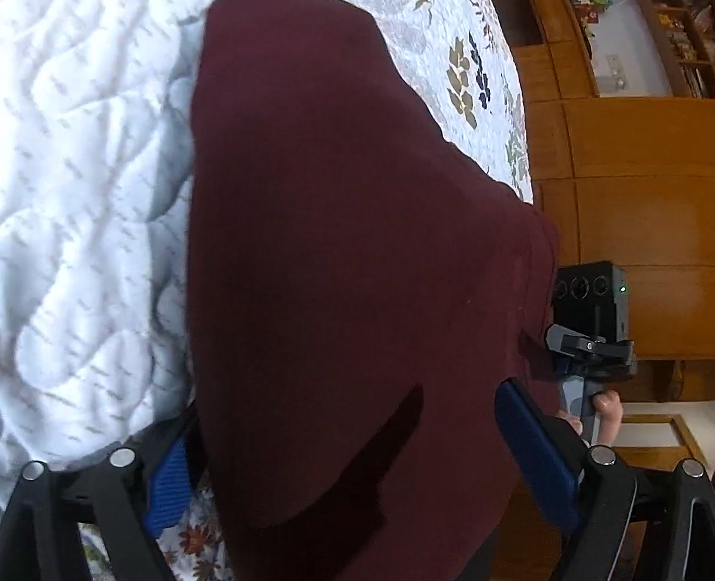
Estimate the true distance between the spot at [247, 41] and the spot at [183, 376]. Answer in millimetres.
roughly 98 mm
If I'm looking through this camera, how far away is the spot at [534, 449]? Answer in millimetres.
Around 83 mm.
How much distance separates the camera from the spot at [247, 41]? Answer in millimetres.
It's about 82 mm away.
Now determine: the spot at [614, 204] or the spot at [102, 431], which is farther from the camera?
The spot at [614, 204] is the farther one.
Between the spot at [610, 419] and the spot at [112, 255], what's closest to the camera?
Closer: the spot at [112, 255]
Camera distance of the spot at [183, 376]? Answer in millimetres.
It's about 91 mm away.
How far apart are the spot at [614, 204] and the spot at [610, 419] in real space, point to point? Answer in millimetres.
They're about 1310 mm apart.
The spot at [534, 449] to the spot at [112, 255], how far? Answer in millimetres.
My estimate is 121 mm.
